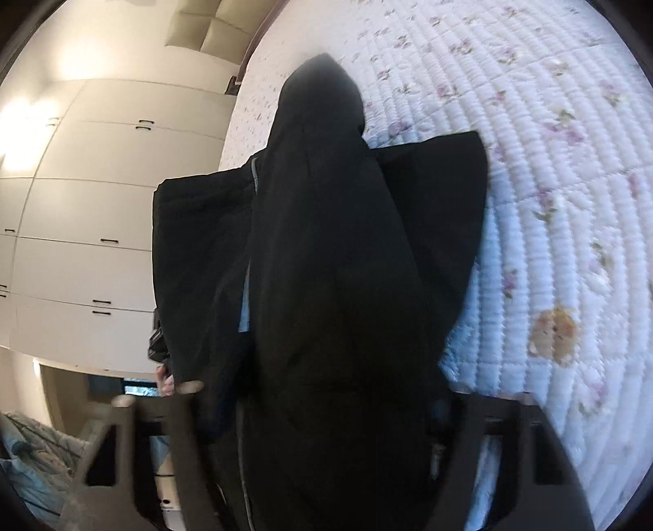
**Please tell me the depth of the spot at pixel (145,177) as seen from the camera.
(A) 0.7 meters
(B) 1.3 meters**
B

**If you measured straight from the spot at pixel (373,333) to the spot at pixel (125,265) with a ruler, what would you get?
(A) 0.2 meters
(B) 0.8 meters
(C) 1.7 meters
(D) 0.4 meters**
C

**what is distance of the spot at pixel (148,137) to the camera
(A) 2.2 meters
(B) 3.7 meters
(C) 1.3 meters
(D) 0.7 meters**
C

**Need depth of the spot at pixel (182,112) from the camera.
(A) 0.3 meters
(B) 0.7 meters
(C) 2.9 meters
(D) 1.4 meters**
D

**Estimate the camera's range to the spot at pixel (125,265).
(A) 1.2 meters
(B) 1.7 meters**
A

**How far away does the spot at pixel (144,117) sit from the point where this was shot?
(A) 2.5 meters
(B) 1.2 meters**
B

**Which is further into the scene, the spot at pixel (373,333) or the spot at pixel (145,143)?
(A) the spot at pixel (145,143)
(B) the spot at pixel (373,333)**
A

